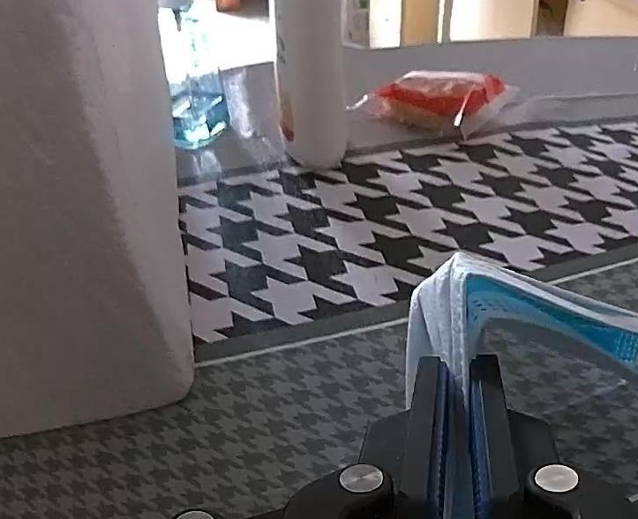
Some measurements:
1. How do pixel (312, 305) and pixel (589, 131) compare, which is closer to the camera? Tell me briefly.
It's pixel (312, 305).
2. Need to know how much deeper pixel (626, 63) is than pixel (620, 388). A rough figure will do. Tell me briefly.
Close to 235mm.
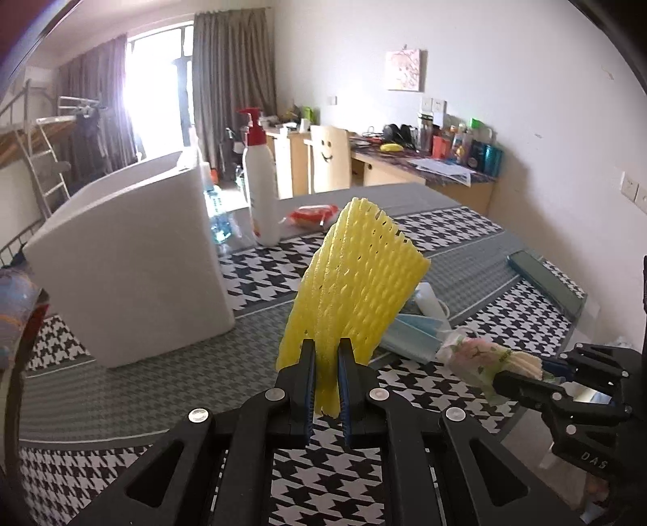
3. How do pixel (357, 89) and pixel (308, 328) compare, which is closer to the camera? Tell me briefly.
It's pixel (308, 328).
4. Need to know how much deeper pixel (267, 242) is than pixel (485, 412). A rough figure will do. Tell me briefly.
Close to 189mm.
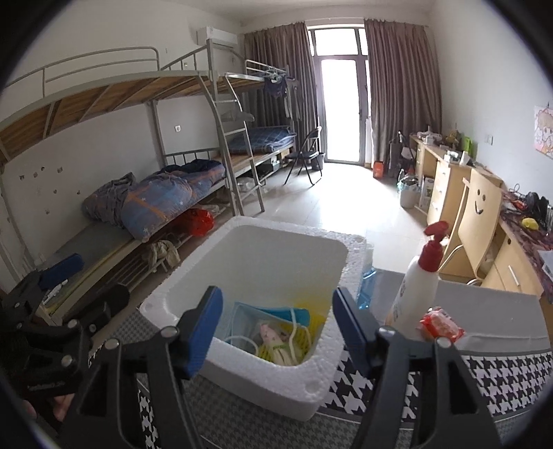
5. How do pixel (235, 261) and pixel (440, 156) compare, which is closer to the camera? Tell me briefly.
It's pixel (235, 261).
